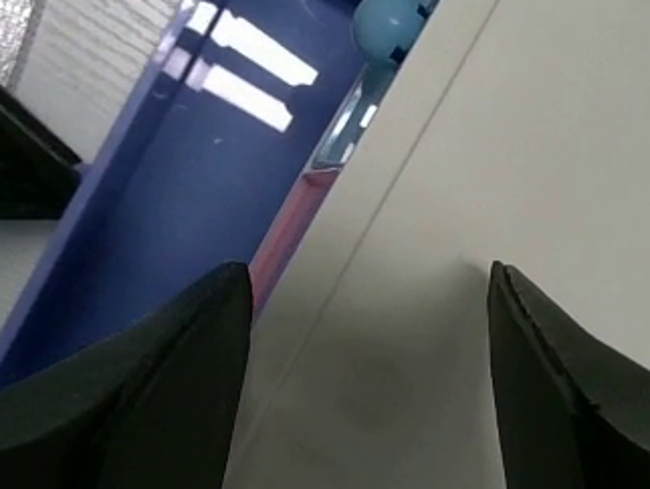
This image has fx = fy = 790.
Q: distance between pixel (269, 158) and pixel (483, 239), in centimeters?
Around 16.3 cm
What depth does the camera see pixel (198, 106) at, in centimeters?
Around 29.7 cm
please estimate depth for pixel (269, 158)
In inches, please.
Around 11.9 in
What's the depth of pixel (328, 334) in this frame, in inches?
Around 5.9 in
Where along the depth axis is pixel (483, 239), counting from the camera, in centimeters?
Around 15.1 cm
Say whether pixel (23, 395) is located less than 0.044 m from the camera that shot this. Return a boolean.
False
